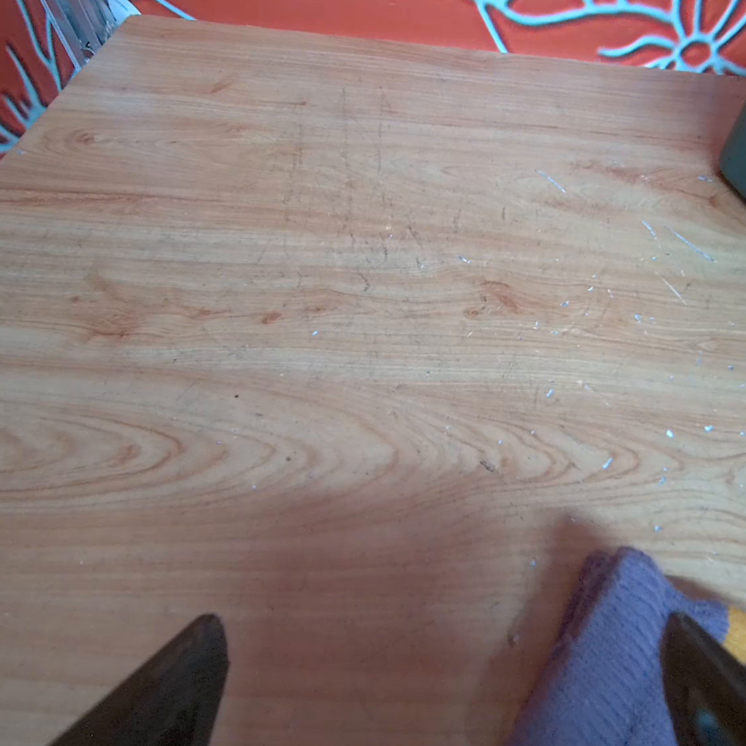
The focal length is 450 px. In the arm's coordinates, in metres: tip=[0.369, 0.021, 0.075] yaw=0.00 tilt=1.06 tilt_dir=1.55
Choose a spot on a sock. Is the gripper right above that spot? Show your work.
Sock: pixel (591, 740)
Where the gripper would land: (427, 663)
Error right in the picture ≈ 0.047 m
Error up in the picture ≈ -0.019 m
Picture right, in the arm's axes = (cos(yaw), sin(yaw)) = (cos(0.00), sin(0.00)) = (1.000, 0.000)
Picture up, in the arm's axes = (-sin(yaw), cos(yaw)) = (0.000, 1.000)
Move = error right × picture right + error up × picture up = 0.047 × (1.000, 0.000) + (-0.019) × (0.000, 1.000) = (0.047, -0.019) m
Goal = tip + move = (0.369, 0.021) + (0.047, -0.019) = (0.416, 0.002) m
Length of the move = √(0.047² + (-0.019)²) = 0.051 m
Lined up (within 0.02 m)? 0.051 ≥ 0.02, so no
